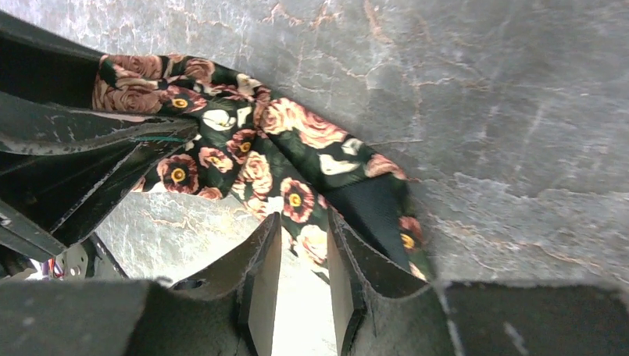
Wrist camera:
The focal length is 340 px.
estimated depth of the spot at 144,115 (centimetres)	13.8
estimated depth of the spot at 616,188 (centimetres)	11.6
estimated depth of the spot at 580,116 (centimetres)	11.9
estimated depth of the spot at 18,40 (centimetres)	11.2
estimated depth of the spot at 430,38 (centimetres)	14.3
estimated depth of the spot at 384,48 (centimetres)	15.4
the spot at 348,331 z distance from camera (centimetres)	7.5
